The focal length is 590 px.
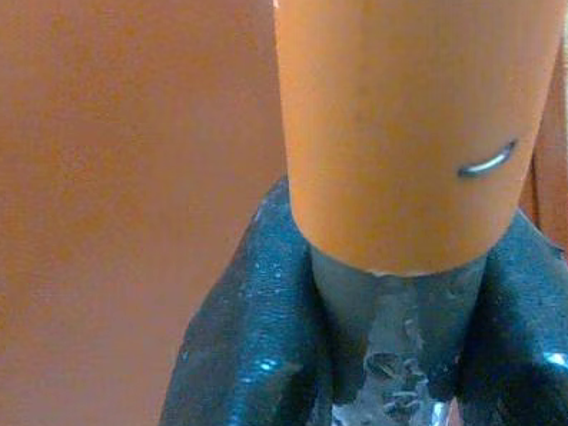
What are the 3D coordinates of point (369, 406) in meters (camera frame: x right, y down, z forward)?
(0.011, 0.026, 0.079)

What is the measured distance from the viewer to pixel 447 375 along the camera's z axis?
0.075 metres

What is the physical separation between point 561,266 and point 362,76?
3.5 cm

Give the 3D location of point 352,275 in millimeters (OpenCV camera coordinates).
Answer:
(7, 7, 63)

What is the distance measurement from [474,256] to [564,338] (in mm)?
13

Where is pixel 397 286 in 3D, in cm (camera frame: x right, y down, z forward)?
(1.2, 0.8, 6.2)

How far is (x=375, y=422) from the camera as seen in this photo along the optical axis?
3.21 inches

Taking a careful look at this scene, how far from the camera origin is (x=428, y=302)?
6.3cm

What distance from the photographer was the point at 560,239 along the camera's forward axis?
2.384ft

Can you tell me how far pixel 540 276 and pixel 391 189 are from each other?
24mm

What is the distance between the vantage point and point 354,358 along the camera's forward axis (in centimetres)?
7.2

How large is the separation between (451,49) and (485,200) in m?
0.015

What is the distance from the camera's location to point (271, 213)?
0.075m

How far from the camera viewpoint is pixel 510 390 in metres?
0.063

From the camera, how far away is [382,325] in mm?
66

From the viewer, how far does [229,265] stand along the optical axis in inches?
2.84

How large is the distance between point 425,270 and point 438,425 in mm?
35
